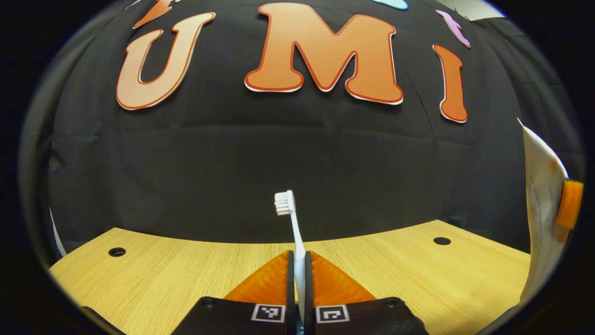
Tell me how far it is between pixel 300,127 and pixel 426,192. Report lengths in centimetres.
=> About 43.5 centimetres
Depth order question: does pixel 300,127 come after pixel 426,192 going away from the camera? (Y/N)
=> N
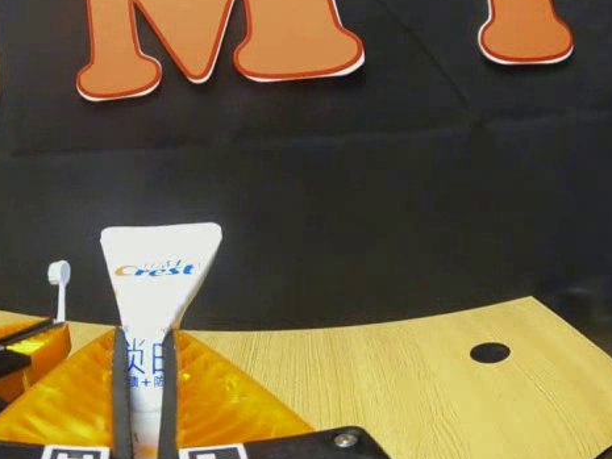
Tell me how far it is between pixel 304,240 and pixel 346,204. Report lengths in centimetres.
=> About 7.4 centimetres
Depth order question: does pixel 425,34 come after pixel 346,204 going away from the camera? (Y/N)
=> N
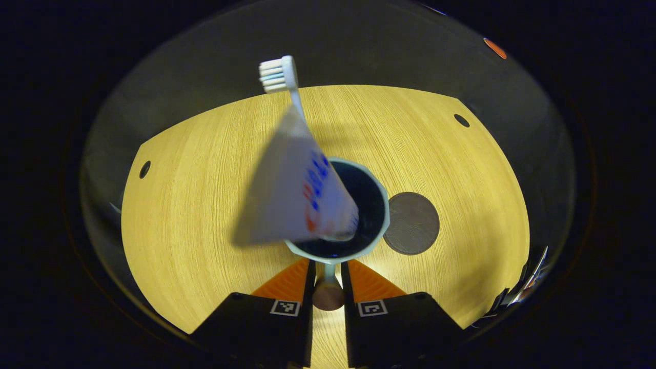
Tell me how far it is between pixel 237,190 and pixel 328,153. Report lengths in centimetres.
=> About 15.4 centimetres
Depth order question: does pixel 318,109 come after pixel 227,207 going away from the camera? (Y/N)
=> Y
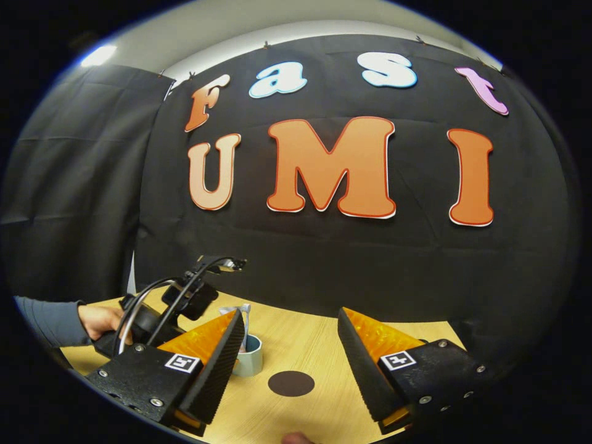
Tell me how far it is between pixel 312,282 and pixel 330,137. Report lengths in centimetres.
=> About 48.6 centimetres
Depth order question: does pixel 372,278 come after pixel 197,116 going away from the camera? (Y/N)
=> N
